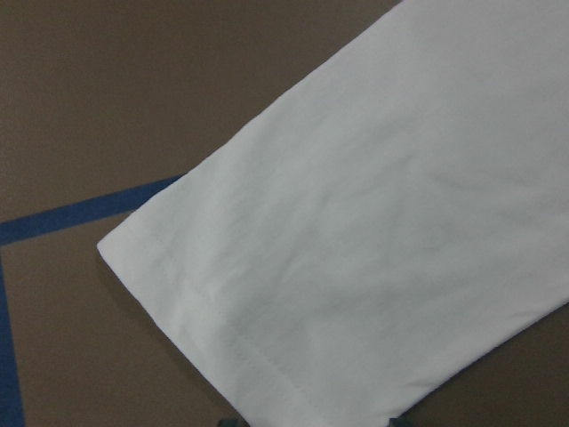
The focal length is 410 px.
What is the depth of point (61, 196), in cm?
17.8
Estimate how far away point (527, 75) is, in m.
0.195
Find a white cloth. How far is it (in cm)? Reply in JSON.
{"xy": [374, 235], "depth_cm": 17.6}
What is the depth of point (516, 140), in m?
0.187
